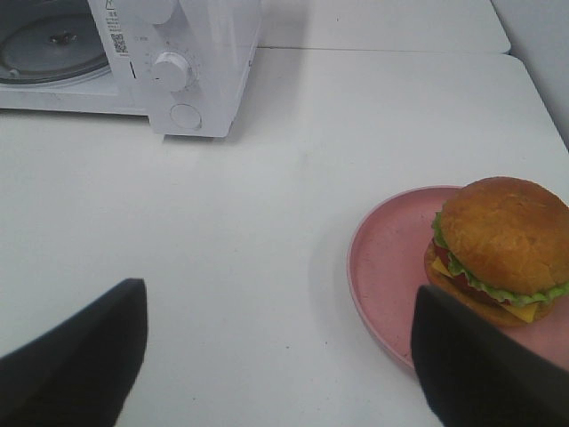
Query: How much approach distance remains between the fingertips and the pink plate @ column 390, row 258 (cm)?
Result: The fingertips would draw even with the pink plate @ column 390, row 258 after a forward move of 26.7 centimeters.
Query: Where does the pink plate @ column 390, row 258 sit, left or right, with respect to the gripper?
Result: In the photo, the pink plate @ column 390, row 258 is found to the right of the gripper.
